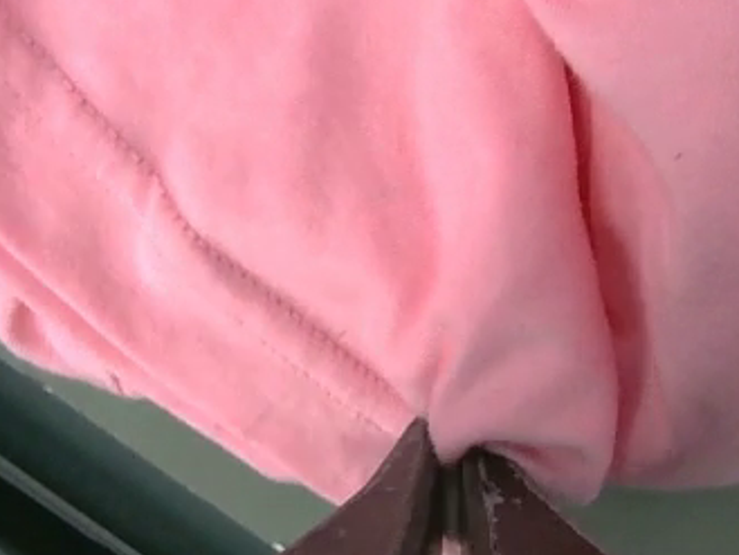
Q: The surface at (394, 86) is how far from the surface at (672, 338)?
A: Roughly 5.2 centimeters in a straight line.
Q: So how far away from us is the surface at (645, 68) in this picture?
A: Depth: 10.6 centimeters.
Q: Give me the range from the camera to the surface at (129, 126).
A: Depth: 13.7 centimeters.
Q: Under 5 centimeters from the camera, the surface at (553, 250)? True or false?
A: false
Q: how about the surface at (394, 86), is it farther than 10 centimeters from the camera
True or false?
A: true
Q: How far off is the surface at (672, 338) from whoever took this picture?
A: 11.8 centimeters.
